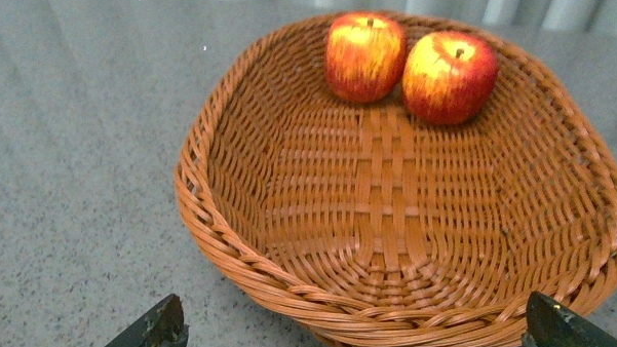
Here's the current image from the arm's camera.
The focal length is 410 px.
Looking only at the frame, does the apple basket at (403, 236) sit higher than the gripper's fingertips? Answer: yes
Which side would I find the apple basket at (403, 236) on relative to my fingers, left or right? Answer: right
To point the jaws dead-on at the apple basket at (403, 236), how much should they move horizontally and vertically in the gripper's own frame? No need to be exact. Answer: right 5cm, down 7cm
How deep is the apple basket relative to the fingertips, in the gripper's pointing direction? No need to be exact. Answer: about 13cm
